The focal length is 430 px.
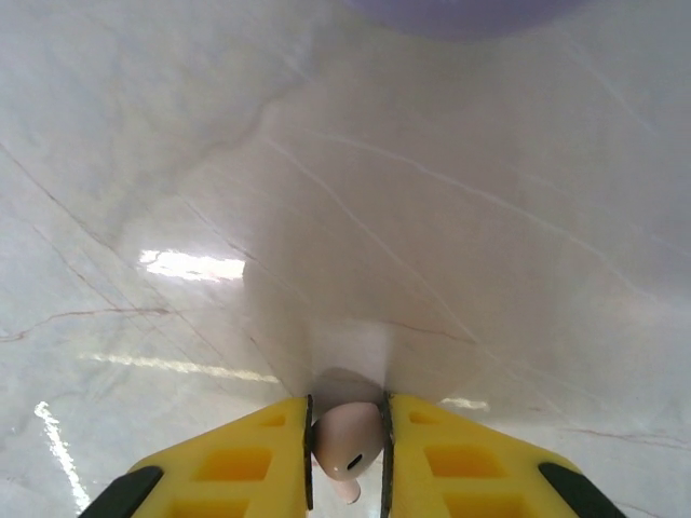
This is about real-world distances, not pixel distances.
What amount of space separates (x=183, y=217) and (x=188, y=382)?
4.1 centimetres

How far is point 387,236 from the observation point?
2.84 inches

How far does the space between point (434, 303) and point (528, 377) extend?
27 mm

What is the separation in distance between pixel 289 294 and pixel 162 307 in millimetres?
27

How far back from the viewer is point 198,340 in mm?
88

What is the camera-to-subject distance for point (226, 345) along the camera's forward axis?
0.088 meters

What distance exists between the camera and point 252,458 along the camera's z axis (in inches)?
2.73

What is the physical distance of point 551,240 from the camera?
7.0 cm

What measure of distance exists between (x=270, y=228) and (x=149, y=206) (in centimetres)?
2.2

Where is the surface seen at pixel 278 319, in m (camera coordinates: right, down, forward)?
(-0.012, 0.012, 0.084)

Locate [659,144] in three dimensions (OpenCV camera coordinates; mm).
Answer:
(46, -17, 61)

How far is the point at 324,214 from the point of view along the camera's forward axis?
0.071 metres

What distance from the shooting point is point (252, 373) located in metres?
0.092

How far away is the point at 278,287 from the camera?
3.14 inches

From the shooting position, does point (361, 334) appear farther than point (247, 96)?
Yes

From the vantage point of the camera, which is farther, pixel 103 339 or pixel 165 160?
pixel 103 339

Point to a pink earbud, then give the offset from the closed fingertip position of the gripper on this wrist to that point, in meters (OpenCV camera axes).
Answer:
(348, 442), offset (0.000, 0.001, -0.010)
